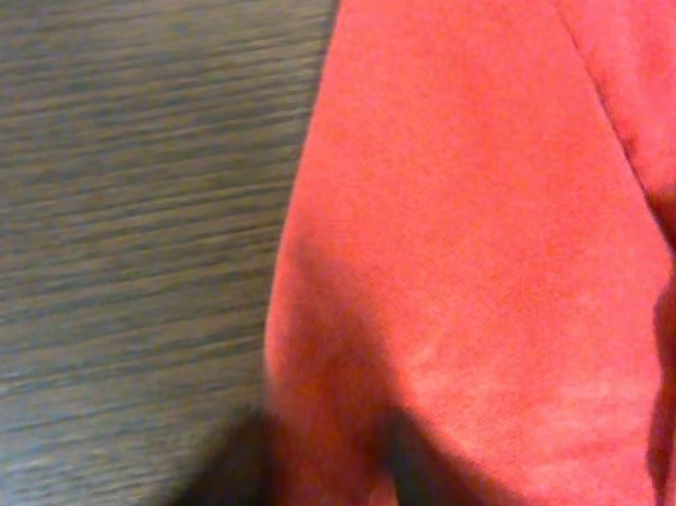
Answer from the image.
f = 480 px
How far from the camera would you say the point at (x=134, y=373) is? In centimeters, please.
About 9.4 centimeters
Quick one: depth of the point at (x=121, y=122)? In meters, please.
About 0.094 meters
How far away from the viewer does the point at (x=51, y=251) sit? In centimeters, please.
About 9.3 centimeters
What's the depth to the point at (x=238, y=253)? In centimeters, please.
About 9.6 centimeters
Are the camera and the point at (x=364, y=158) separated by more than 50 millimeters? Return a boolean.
True
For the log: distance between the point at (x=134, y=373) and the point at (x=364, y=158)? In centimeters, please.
About 6.2 centimeters
